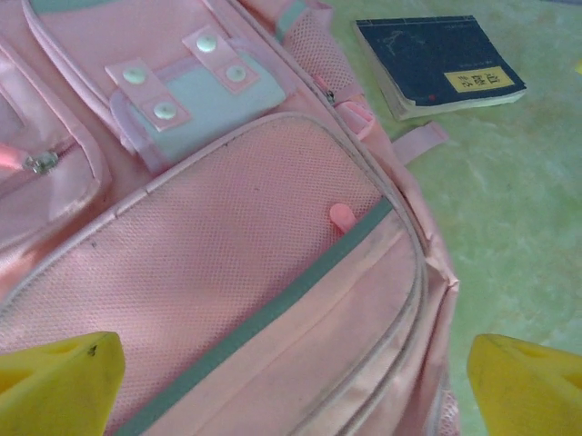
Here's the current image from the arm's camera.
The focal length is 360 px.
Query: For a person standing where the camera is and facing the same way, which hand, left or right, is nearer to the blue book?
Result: right
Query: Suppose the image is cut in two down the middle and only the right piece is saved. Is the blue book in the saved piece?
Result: yes
